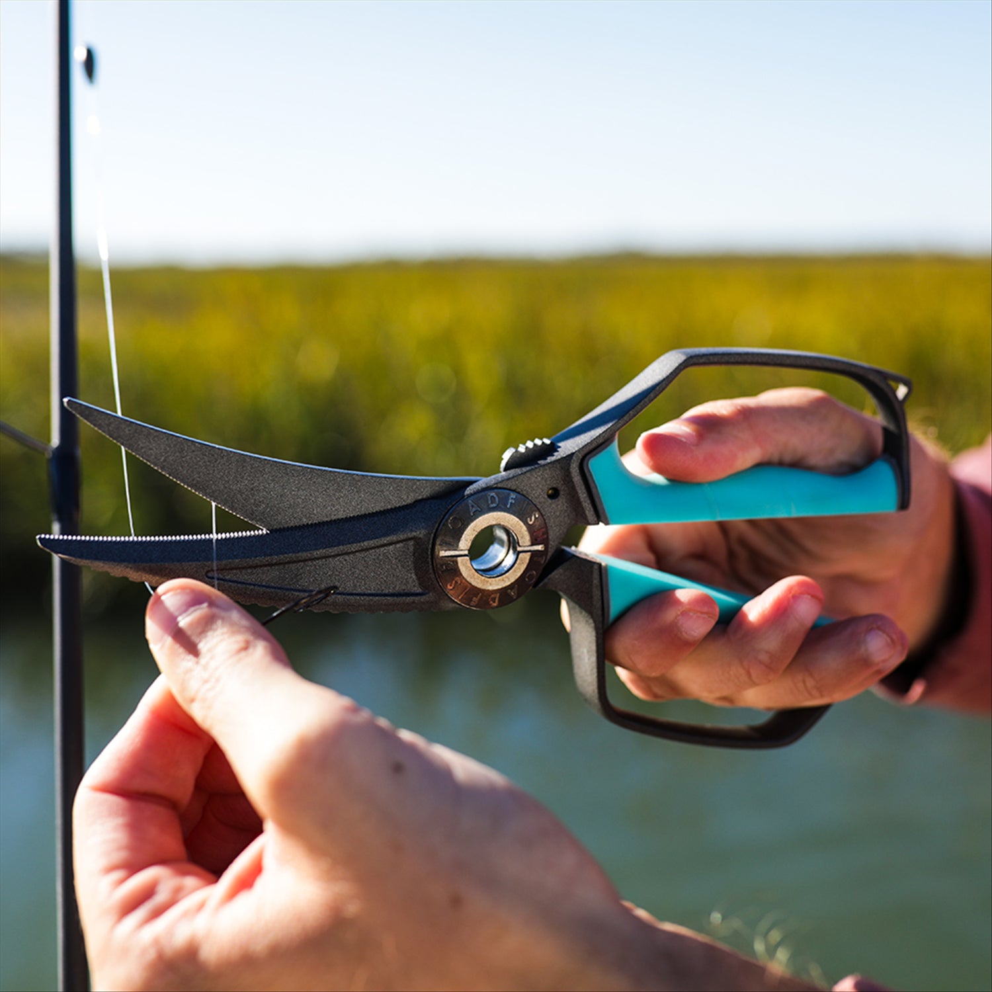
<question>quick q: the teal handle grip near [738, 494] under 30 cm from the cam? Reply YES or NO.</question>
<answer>NO</answer>
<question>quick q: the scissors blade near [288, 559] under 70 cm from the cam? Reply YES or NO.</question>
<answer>YES</answer>
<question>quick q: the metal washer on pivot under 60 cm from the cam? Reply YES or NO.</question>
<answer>YES</answer>
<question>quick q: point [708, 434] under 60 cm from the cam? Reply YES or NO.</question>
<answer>YES</answer>
